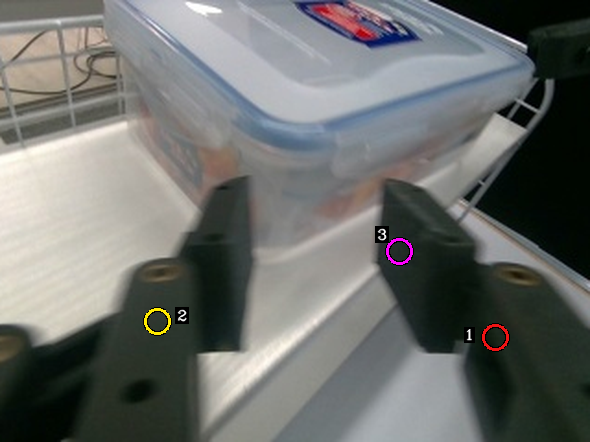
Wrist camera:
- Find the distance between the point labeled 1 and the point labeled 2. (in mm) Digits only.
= 55
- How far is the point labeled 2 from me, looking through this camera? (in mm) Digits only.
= 61
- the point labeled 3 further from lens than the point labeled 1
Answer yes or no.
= Yes.
